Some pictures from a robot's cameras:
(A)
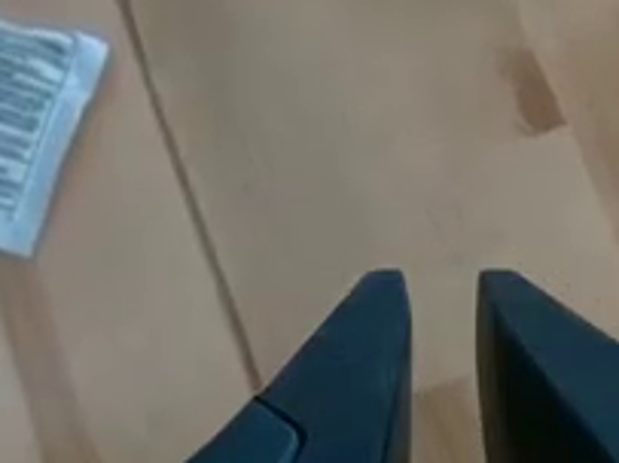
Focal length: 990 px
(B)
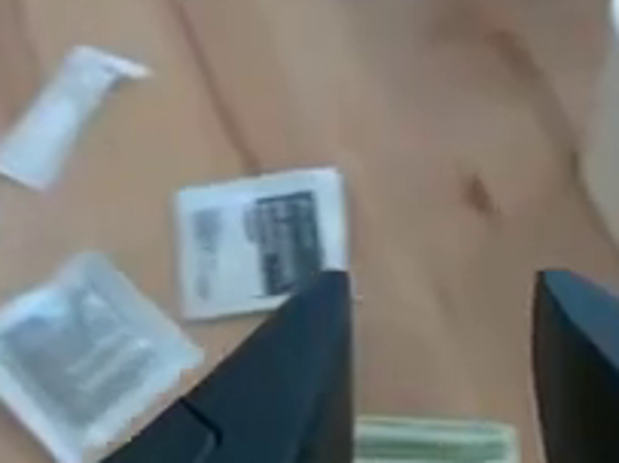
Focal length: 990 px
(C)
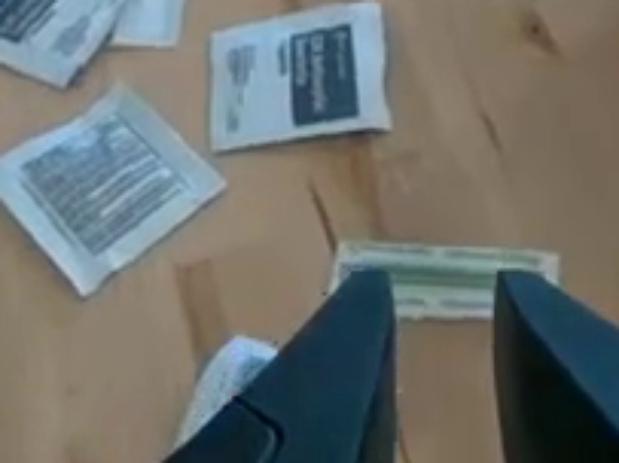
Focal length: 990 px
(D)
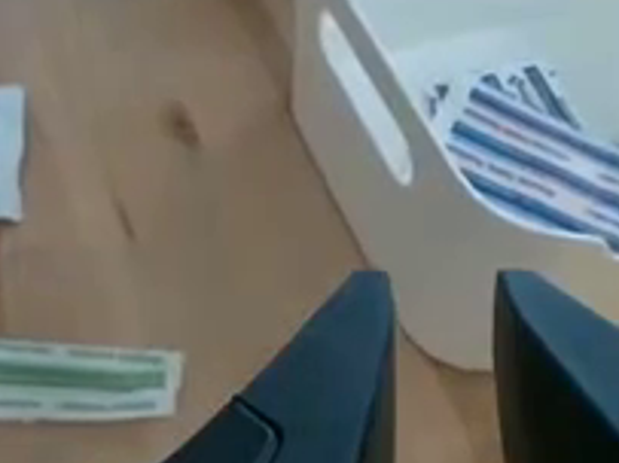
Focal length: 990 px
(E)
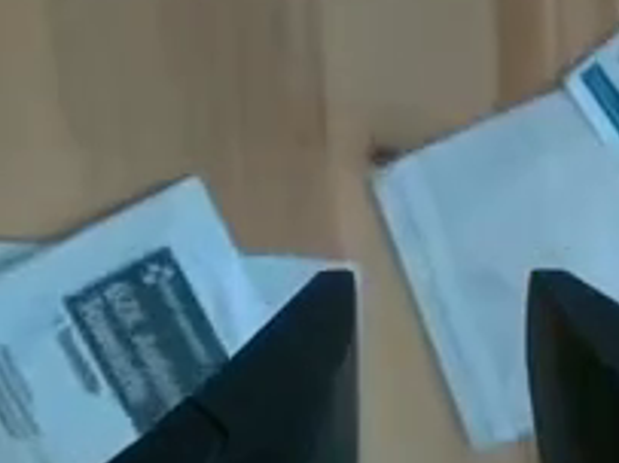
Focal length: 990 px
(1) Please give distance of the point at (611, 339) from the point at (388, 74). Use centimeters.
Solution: 9.6 centimeters
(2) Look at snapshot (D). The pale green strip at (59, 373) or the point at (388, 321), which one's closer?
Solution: The point at (388, 321)
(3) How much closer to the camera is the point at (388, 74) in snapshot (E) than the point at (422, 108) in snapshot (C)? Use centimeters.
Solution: 12.4 centimeters
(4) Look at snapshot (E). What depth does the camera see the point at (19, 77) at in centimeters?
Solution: 16.2 centimeters
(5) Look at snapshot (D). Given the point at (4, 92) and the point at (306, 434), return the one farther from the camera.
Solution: The point at (4, 92)
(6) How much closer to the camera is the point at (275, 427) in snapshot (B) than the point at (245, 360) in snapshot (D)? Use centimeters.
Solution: 20.5 centimeters
